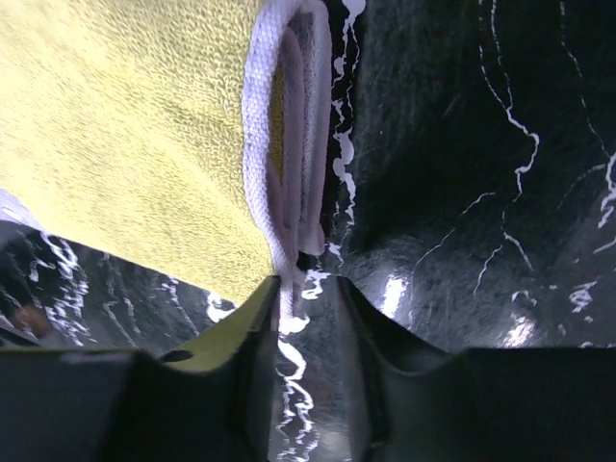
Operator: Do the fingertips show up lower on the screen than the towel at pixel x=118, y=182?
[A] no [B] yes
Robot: [B]
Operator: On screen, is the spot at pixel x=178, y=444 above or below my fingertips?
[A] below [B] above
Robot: [A]
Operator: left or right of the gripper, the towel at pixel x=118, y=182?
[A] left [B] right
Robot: [A]
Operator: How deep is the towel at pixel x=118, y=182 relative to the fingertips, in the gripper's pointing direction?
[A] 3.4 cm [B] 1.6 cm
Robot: [A]
